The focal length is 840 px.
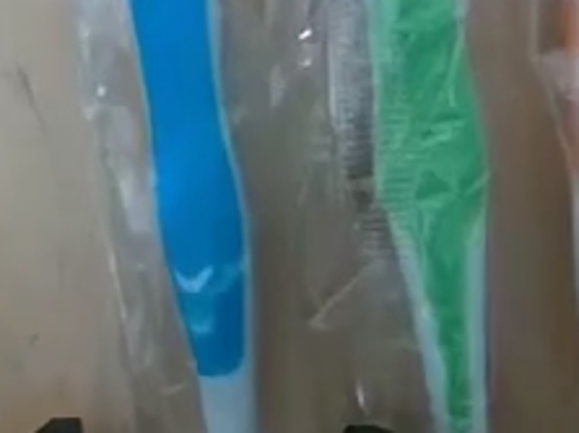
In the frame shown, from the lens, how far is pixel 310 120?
10.5 centimetres

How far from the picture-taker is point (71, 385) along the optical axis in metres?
0.10

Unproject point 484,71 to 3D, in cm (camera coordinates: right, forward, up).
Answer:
(2.2, 10.7, 1.7)

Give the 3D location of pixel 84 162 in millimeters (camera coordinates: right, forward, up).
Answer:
(-25, 102, 7)

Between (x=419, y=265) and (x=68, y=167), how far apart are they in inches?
1.73

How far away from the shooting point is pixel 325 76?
105mm

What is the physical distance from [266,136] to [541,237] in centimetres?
3.5

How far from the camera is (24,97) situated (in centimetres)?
10.3

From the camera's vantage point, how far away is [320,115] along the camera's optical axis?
0.10 meters

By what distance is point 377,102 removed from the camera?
105 mm

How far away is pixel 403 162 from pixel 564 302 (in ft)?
0.08

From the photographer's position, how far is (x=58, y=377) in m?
0.10

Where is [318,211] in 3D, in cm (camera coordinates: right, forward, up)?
(0.3, 10.5, 0.0)

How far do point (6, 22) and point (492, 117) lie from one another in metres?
0.06

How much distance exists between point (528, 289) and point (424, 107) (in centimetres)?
2.5

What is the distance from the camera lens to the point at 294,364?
4.07 inches

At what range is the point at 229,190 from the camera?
0.10m
